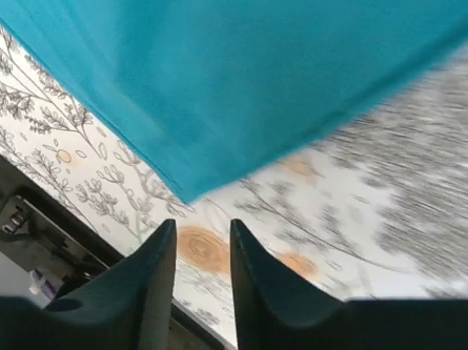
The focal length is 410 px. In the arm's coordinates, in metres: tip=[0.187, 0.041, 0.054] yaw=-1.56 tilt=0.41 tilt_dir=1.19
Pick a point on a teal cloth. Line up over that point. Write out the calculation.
Teal cloth: pixel (222, 41)
Where the gripper would land: (244, 149)
Error right in the image ≈ -0.011 m
Error up in the image ≈ 0.049 m
Image right, in the arm's axes = (cos(yaw), sin(yaw)) = (cos(-1.56), sin(-1.56)) = (0.011, -1.000)
Image up, in the arm's axes = (-sin(yaw), cos(yaw)) = (1.000, 0.011)
Move = error right × image right + error up × image up = -0.011 × (0.011, -1.000) + 0.049 × (1.000, 0.011) = (0.049, 0.012) m
New position = tip + move = (0.187, 0.041) + (0.049, 0.012) = (0.236, 0.053) m
Distance to move = √(0.049² + 0.012²) = 0.050 m
Lined up to begin with (within 0.02 m)? 0.050 ≥ 0.02, so no
